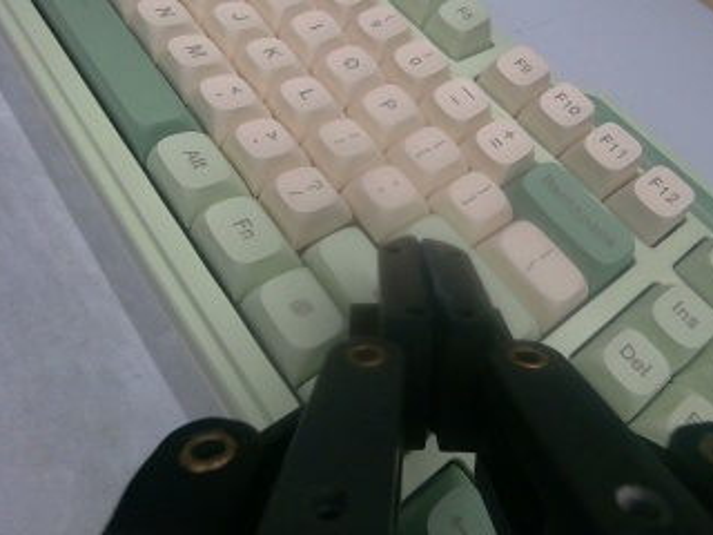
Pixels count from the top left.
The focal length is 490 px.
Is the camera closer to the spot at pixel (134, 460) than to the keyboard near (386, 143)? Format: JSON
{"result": true}

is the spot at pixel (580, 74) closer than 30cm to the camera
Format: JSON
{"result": true}

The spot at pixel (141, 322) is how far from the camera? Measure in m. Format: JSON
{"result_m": 0.126}

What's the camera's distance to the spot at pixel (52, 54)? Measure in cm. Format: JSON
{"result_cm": 14.0}

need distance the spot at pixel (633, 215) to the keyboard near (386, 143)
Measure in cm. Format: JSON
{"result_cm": 7.2}

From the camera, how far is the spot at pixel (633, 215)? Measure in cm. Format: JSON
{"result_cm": 13.2}

